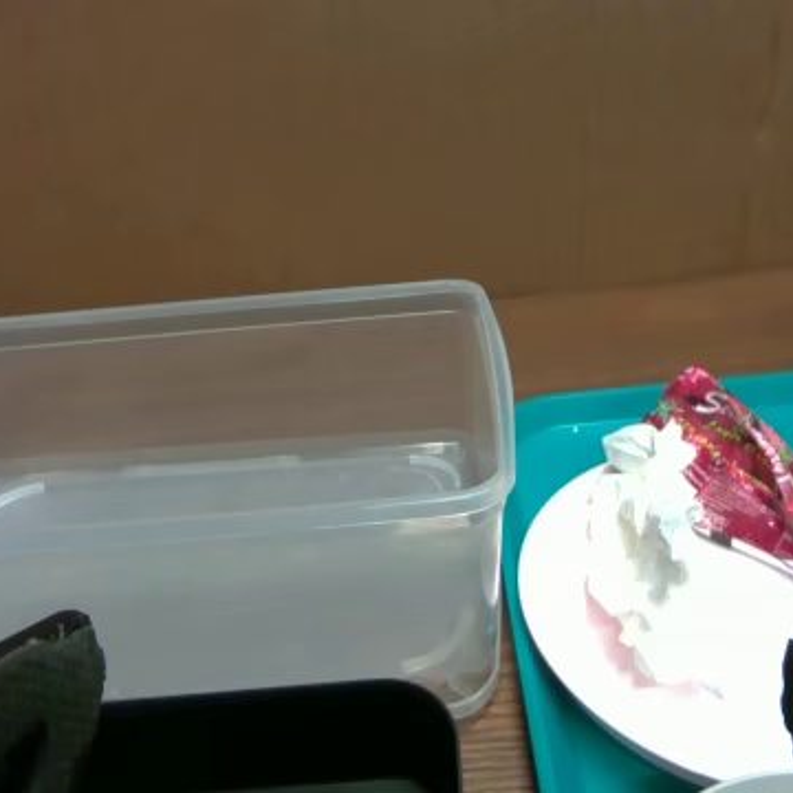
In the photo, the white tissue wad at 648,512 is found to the right of the gripper.
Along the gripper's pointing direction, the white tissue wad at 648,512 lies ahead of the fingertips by 7 in.
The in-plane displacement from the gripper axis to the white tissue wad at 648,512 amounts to 3 in to the right and 4 in down.
